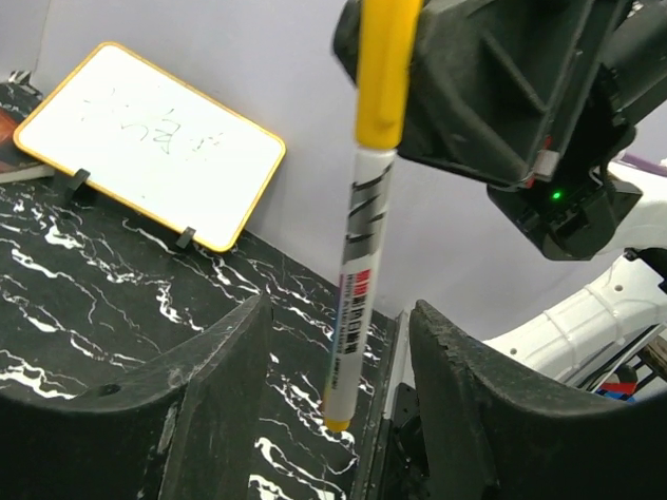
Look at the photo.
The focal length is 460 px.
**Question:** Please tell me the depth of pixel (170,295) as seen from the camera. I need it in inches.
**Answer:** 21.1 inches

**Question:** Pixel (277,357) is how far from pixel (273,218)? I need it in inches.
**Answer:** 11.2 inches

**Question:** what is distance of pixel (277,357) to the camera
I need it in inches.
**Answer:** 21.6 inches

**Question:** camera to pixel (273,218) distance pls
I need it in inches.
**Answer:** 30.2 inches

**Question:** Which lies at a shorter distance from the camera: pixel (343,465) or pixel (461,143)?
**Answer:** pixel (461,143)

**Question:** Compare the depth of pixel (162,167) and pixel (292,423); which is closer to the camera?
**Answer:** pixel (292,423)

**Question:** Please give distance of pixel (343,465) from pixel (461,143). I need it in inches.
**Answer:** 16.7 inches

